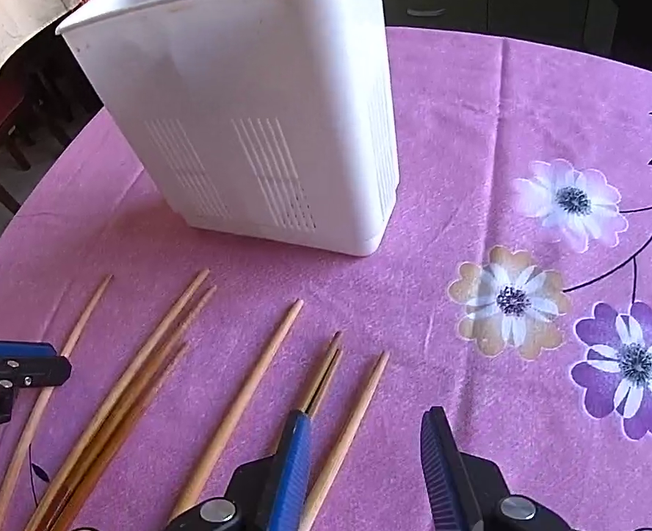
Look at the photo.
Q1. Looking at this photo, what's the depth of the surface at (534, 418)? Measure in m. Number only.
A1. 0.179

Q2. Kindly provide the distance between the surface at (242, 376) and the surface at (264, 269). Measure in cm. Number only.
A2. 6.5

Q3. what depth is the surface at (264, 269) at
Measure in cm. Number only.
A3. 25.7

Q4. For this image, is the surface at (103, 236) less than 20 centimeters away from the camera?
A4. no

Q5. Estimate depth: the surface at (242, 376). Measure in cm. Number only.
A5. 22.1

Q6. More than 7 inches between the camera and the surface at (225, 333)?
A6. yes

